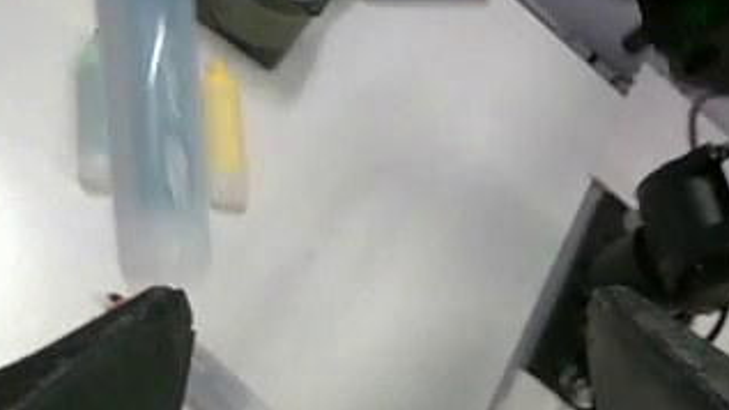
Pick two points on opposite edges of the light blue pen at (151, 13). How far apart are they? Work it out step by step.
Physical span ≈ 2.1 cm
Opposite edges: (98, 17), (195, 11)
Span in the image = √((195 − 98)² + (17 − 11)²) = 97 px
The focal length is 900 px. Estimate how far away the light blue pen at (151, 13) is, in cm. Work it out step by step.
Distance = focal length × physical span / span in the image = 900 × 2.1 / 97 = 19.5 cm
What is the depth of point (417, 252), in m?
0.574
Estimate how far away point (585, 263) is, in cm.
64.6
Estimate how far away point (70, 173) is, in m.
0.468
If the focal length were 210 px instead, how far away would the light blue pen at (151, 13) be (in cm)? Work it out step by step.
Distance = focal length × physical span / span in the image = 210 × 2.1 / 97 = 4.5 cm
